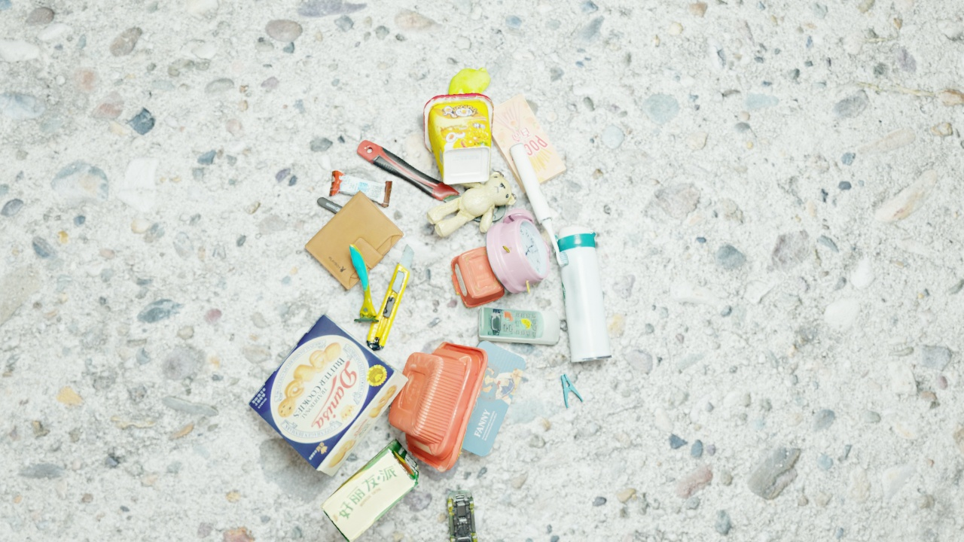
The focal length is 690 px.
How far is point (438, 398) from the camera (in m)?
1.001
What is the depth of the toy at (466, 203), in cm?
113.2
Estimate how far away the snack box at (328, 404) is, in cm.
104.9
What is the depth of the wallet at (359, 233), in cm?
112.9
